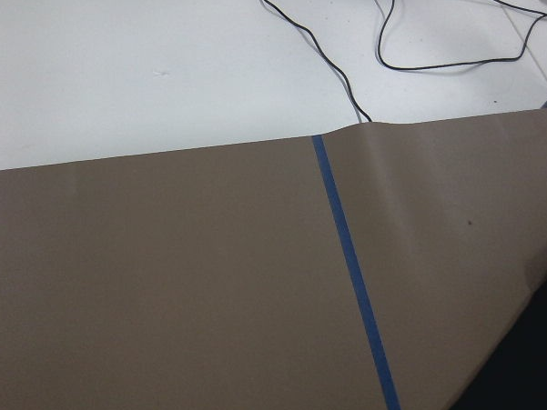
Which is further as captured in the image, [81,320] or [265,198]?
[265,198]

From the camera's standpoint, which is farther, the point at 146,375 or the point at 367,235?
the point at 367,235

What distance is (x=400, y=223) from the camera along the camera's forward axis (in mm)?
389

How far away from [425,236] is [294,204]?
4.81 inches

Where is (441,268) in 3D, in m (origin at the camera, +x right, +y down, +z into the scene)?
(0.148, 0.056, 0.373)

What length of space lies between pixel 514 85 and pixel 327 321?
49.6cm

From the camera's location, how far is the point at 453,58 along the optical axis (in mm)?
636

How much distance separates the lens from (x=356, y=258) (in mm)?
370

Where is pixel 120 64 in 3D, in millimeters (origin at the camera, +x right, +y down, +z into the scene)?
(-208, -192, 574)

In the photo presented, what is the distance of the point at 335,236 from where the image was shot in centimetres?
37.8

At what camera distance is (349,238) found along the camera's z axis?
378mm

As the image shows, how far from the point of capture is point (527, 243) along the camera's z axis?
39.0cm

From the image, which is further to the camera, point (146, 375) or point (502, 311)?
point (502, 311)

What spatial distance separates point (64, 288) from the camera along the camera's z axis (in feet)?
1.116

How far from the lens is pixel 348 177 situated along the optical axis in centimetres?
40.5

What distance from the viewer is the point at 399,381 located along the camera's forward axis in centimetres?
32.8

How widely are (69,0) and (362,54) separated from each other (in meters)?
0.438

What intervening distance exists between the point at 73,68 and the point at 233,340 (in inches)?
17.30

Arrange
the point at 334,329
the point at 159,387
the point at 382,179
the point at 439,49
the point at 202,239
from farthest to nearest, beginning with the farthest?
1. the point at 439,49
2. the point at 382,179
3. the point at 202,239
4. the point at 334,329
5. the point at 159,387

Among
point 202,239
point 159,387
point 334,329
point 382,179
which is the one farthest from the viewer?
point 382,179

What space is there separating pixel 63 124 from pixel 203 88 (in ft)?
0.596

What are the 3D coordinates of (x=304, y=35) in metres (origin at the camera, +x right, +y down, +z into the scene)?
(0.046, -0.253, 0.630)

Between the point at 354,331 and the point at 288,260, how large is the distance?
0.258ft
